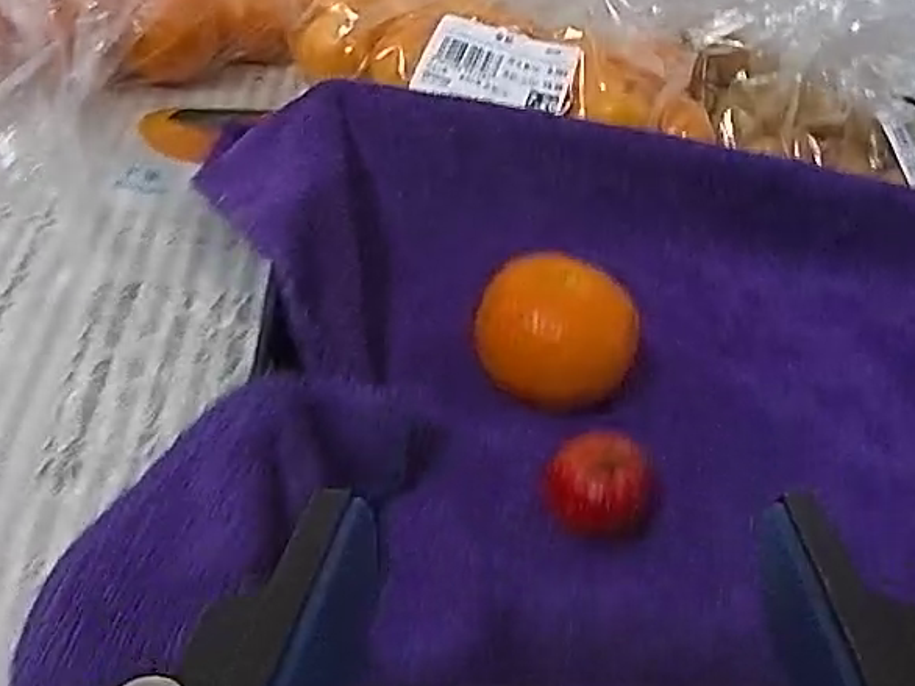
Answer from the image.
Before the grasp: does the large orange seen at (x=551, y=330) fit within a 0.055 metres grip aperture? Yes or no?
yes
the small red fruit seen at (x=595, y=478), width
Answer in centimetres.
2.4 centimetres
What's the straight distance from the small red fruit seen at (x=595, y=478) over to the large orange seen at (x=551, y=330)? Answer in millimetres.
41 millimetres
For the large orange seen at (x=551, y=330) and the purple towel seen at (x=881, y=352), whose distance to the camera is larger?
the purple towel
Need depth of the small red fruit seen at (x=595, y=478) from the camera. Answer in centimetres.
19.9 centimetres
